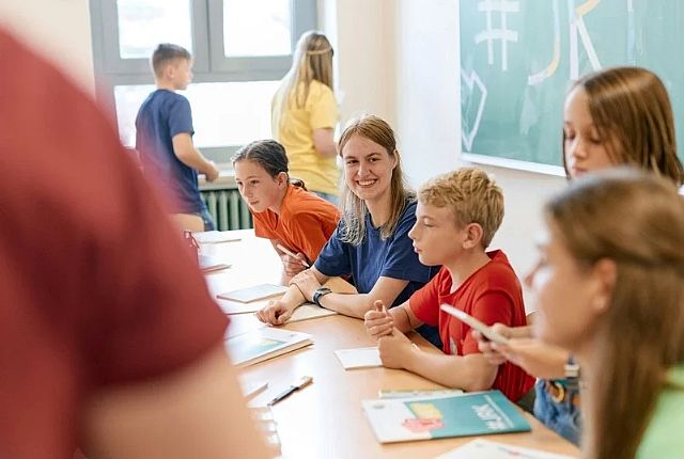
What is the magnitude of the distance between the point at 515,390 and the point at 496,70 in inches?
91.9

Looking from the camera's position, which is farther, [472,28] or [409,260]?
[472,28]

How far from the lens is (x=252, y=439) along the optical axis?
0.41 m

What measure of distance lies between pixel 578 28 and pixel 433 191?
1470mm

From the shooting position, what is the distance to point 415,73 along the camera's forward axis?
5.07m

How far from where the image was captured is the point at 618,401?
1130mm

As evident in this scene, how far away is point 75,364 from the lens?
14.6 inches

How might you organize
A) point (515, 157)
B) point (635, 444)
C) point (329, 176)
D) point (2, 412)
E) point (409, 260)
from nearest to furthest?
point (2, 412) < point (635, 444) < point (409, 260) < point (515, 157) < point (329, 176)

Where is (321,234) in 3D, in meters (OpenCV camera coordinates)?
(-0.07, 0.02, 3.19)

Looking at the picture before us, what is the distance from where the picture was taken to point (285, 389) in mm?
1969

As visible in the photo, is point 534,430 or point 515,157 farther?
point 515,157

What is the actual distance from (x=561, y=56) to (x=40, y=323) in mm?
3352

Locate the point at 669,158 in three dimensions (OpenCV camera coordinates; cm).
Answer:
(66, -14, 180)

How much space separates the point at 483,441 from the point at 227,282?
1.68 metres

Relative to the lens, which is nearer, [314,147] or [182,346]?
[182,346]

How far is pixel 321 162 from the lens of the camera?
4609 millimetres

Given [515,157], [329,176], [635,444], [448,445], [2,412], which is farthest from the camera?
[329,176]

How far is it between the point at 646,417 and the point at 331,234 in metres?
2.08

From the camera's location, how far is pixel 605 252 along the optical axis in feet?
3.74

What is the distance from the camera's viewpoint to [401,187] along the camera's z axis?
2734mm

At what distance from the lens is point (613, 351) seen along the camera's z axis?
1.14m

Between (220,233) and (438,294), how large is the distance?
79.0 inches

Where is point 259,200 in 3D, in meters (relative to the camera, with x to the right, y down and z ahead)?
(-0.30, -0.11, 3.21)
